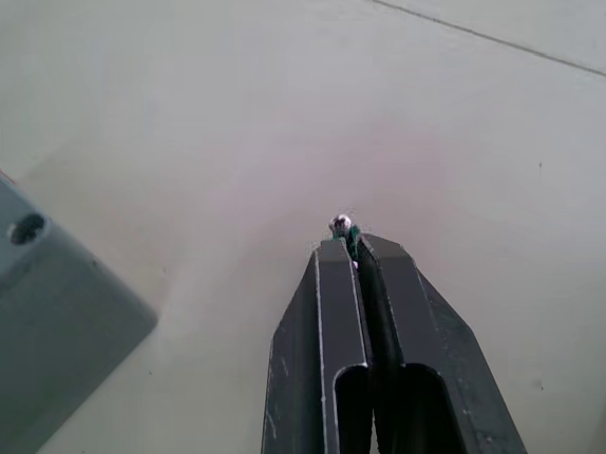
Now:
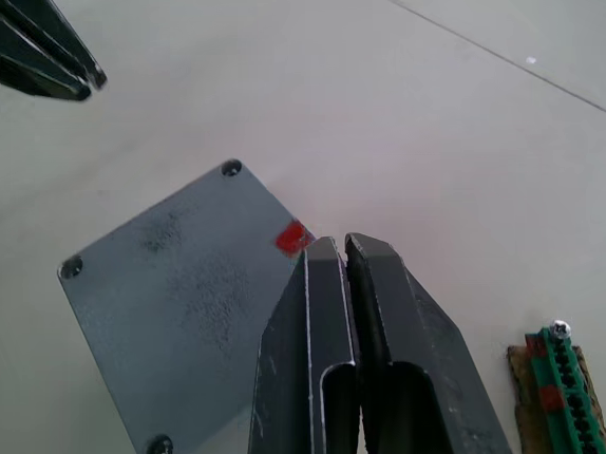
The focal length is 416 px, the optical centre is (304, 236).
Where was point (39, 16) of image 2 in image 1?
out of view
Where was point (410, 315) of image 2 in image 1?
on the gripper
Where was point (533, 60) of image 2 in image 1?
out of view
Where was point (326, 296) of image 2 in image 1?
on the gripper
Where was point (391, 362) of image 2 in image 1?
on the gripper
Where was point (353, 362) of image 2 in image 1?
on the gripper
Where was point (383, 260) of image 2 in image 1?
on the gripper
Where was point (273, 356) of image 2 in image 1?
on the gripper
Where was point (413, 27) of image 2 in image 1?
out of view
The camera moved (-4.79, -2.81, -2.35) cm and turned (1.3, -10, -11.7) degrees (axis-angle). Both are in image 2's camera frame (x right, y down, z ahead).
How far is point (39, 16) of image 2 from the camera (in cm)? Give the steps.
In image 1: out of view, so can't triangulate
Depth ≈ 9.6 cm
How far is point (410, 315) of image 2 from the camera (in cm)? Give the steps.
In image 1: it moves with the camera, so can't triangulate
Depth ≈ 6.6 cm
